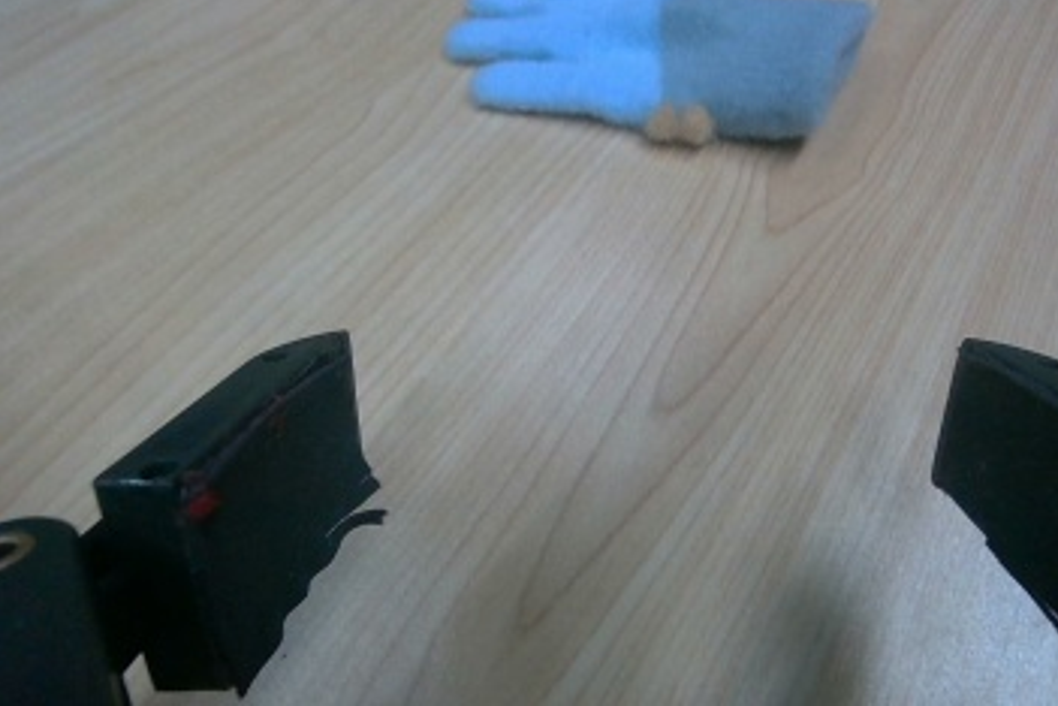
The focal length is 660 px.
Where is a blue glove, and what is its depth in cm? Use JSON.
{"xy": [691, 61], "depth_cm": 18.6}
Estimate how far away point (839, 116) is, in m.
0.19
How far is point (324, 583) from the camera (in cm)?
12.2
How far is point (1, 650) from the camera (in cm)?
4.9
